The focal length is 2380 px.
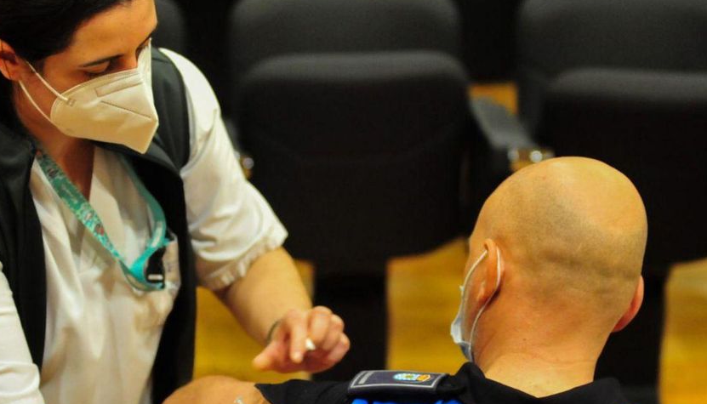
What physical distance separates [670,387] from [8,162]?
362 cm

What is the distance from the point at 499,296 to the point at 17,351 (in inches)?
23.6

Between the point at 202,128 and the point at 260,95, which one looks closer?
the point at 202,128

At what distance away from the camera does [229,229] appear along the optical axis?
135 inches

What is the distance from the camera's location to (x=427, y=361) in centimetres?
629

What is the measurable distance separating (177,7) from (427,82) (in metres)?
1.07

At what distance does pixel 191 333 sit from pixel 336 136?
2.04 m

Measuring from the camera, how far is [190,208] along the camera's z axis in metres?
3.38

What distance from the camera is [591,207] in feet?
8.32

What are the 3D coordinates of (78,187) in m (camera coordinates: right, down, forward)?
(-0.36, -0.02, 3.08)

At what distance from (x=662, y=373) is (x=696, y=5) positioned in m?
0.98

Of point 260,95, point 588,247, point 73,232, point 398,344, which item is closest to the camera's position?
point 588,247

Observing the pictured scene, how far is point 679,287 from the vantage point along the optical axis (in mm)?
7102

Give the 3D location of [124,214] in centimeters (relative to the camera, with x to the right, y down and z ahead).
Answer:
(-31, 2, 319)

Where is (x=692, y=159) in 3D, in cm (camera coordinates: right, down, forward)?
(77, -10, 547)

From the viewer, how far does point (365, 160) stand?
5.50 m

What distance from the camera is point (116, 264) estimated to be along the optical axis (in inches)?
123

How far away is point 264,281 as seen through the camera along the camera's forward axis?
348 cm

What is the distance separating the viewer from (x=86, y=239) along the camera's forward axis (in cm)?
307

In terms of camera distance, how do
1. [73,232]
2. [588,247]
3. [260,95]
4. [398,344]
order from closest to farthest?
[588,247]
[73,232]
[260,95]
[398,344]

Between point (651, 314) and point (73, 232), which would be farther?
point (651, 314)

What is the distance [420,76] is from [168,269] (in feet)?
7.31
